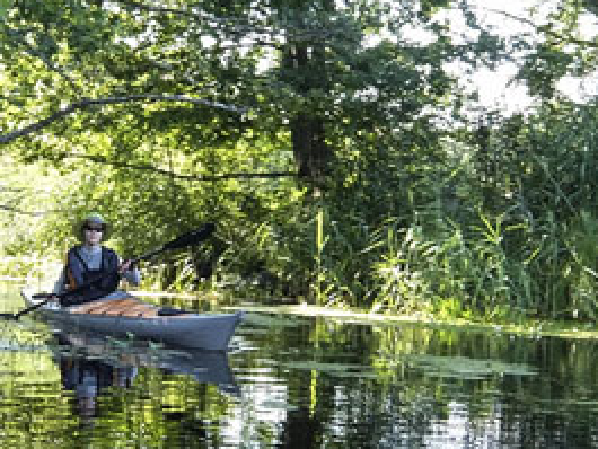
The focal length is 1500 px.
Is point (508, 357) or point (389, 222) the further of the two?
point (389, 222)

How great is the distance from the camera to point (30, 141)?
23107 millimetres

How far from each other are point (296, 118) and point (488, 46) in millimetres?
3480

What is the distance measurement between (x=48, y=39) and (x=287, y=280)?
8.42 m

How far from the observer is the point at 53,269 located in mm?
26803

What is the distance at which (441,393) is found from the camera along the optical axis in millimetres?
10306

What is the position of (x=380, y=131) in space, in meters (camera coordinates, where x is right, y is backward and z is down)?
(1.14, -21.46, -1.31)

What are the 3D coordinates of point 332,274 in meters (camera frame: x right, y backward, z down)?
(0.48, -21.53, 0.71)

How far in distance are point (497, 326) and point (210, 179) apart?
726 cm

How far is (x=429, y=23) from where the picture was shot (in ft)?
69.2

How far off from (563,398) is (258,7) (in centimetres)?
968

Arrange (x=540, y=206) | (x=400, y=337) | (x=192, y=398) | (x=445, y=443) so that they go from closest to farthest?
(x=445, y=443)
(x=192, y=398)
(x=400, y=337)
(x=540, y=206)

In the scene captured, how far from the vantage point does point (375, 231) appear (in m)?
21.5

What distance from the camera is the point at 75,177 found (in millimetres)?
25585

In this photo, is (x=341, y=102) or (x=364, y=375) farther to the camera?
(x=341, y=102)

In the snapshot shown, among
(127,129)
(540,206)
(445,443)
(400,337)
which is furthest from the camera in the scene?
(127,129)

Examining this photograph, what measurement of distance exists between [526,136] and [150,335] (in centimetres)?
855

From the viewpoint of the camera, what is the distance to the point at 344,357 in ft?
42.3

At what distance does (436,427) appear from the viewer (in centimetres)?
851

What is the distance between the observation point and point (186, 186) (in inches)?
960

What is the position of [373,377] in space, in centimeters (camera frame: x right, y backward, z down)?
(55, -1119, 114)

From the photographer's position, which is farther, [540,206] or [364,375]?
[540,206]

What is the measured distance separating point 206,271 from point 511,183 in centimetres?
604
